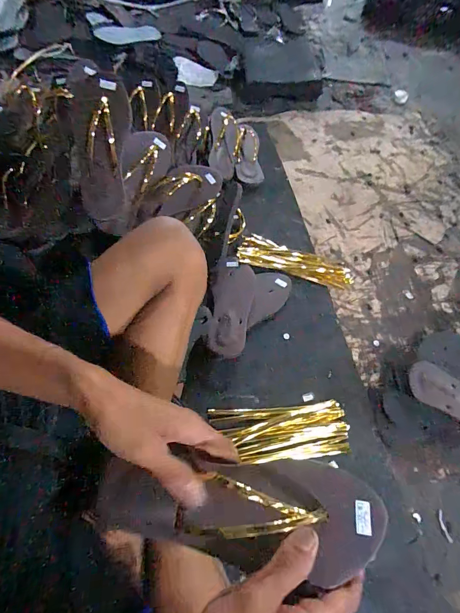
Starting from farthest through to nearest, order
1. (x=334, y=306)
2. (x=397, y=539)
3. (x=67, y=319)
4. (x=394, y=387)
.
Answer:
(x=334, y=306), (x=394, y=387), (x=397, y=539), (x=67, y=319)

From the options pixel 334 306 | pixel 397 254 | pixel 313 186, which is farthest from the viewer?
pixel 313 186

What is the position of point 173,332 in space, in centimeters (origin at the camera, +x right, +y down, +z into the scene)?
(-8.2, 3.7, 48.0)

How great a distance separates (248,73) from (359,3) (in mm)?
630

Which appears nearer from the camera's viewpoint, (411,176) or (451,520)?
(451,520)

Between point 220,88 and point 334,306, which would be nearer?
point 334,306

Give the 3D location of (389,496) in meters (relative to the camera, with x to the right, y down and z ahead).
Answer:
(0.252, 0.301, 0.526)

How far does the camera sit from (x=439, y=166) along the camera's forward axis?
907mm

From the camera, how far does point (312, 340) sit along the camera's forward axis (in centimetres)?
64.4

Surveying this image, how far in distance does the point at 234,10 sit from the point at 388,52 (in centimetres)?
58.7

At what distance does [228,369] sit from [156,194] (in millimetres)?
357

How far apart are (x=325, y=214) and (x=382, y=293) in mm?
248

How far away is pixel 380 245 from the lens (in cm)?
78.9

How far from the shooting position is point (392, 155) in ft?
3.074

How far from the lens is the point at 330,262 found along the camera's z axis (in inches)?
29.81

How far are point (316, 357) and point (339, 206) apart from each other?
16.85 inches

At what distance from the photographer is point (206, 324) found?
0.581 metres

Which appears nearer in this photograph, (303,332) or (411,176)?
(303,332)

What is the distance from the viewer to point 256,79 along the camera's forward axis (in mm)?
1163

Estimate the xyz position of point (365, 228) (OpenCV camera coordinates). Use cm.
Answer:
(33.4, -19.3, 81.8)

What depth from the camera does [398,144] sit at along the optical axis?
97.0 centimetres

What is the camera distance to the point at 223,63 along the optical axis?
1.190 meters

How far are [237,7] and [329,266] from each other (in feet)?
3.522
